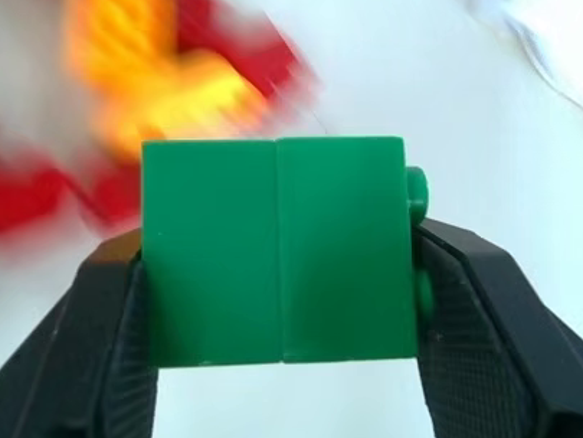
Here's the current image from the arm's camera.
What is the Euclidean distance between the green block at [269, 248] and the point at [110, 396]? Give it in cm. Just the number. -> 3.2
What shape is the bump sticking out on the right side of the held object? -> It is a short, rounded stud.
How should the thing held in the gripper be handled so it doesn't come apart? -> Grip it firmly and avoid twisting it.
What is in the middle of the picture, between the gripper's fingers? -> It is a pair of green toy building bricks joined together.
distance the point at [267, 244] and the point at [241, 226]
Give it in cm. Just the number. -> 0.5
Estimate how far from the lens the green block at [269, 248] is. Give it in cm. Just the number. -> 8.4
